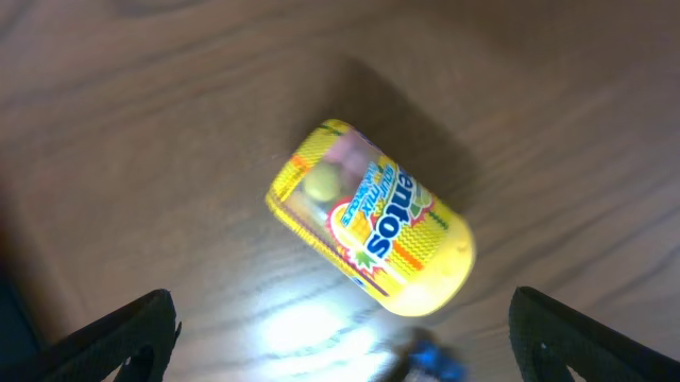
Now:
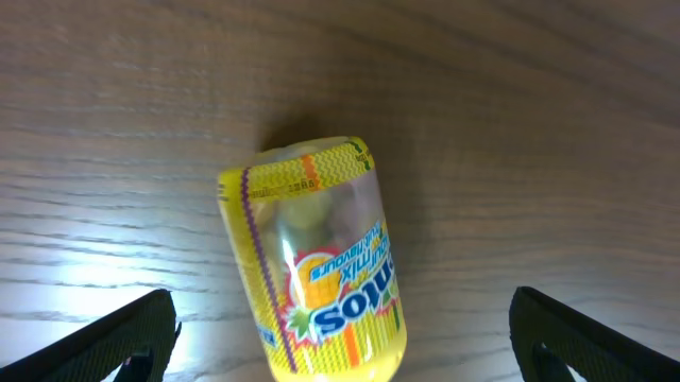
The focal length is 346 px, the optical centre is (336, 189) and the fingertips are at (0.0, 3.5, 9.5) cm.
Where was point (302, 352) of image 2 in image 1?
[379, 278]
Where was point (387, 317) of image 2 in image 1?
[425, 223]
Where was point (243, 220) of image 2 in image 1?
[287, 215]
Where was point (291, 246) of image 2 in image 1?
[321, 211]
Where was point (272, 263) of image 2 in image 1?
[319, 230]
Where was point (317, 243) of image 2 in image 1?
[337, 200]
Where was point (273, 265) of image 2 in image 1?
[321, 231]
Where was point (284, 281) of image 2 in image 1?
[332, 237]
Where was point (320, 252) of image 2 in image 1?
[340, 205]
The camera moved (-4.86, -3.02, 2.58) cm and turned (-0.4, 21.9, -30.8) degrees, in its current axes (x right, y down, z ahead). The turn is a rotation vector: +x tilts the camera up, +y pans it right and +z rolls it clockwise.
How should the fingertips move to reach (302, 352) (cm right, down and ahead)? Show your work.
Match in image 1: (379, 278)
Lens distortion: small
Corrected for the turn = (379, 278) rotated by (0.4, -21.9, 30.8) degrees = (196, 254)
Disparity in x = 196 − 302 = -106 px
Pixels from centre = 196 − 336 = -140 px
Depth = (focal length × move right − pixels from centre × move ahead) ÷ disparity = (346 × (-4.86) − (-140) × 2.58) ÷ (-106) = (-1681.56 − (-361.2)) ÷ (-106) = -1320.36 ÷ (-106) = 12.5 cm
Right of the camera = (x − centre x) × depth ÷ focal length = (302 − 336) × 12.5 ÷ 346 = -1.2 cm
Down from the camera = (y − centre y) × depth ÷ focal length = (352 − 189) × 12.5 ÷ 346 = 5.9 cm
From the fingertips = (right, down, depth) − fingertips = (-1.2, 5.9, 12.5) − (0.0, 3.5, 9.5) = (-1.2, 2.4, 3.0) cm
Between the fingers? no
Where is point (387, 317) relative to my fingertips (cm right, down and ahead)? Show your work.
Match in image 1: (425, 223)
Lens distortion: small
Corrected for the turn = (425, 223) rotated by (0.4, -21.9, 30.8) degrees = (268, 226)
Disparity in x = 268 − 387 = -119 px
Pixels from centre = 268 − 336 = -68 px
Depth = (focal length × move right − pixels from centre × move ahead) ÷ disparity = (346 × (-4.86) − (-68) × 2.58) ÷ (-119) = (-1681.56 − (-175.44)) ÷ (-119) = -1506.12 ÷ (-119) = 12.7 cm
Right of the camera = (x − centre x) × depth ÷ focal length = (387 − 336) × 12.7 ÷ 346 = 1.9 cm
Down from the camera = (y − centre y) × depth ÷ focal length = (317 − 189) × 12.7 ÷ 346 = 4.7 cm
From the fingertips = (right, down, depth) − fingertips = (1.9, 4.7, 12.7) − (0.0, 3.5, 9.5) = (1.9, 1.2, 3.2) cm
Between the fingers? no
